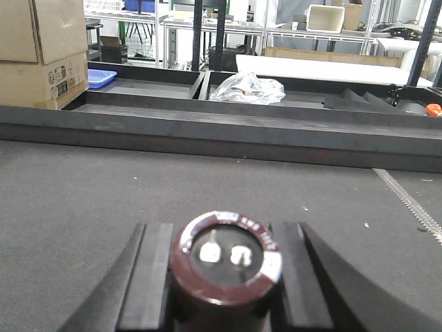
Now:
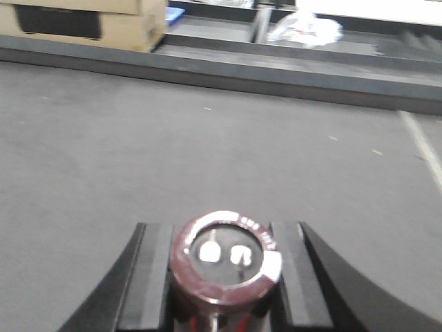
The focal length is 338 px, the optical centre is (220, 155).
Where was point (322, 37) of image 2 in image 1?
[267, 96]
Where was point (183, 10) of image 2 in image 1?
[115, 73]
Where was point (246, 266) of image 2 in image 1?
moved
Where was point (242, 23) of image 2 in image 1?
[182, 85]
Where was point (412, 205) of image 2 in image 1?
[436, 302]
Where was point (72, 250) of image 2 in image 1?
out of view
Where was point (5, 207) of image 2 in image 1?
out of view
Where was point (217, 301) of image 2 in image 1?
moved
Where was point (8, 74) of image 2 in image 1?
out of view
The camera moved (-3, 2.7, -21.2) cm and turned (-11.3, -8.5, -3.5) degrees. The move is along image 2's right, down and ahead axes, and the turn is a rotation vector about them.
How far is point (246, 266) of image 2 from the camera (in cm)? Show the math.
In image 1: it moved, so can't triangulate
Estimated depth ≈ 9.1 cm
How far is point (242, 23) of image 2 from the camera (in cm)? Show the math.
In image 1: (182, 85)
Lens distortion: small
Corrected for the turn = (182, 85) rotated by (11.3, 8.5, 3.5) degrees = (238, 11)
Parallax in y = 11 - 23 = -12 px
Pixels from centre = 11 - 155 = -144 px
Depth = (focal length × move down - pixels from centre × move ahead) / parallax = (338 × 2.7 - (-144) × (-21.2)) / (-12) = (912.6 - 3052.8) / (-12) = -2140.2 / (-12) = 178.3 cm
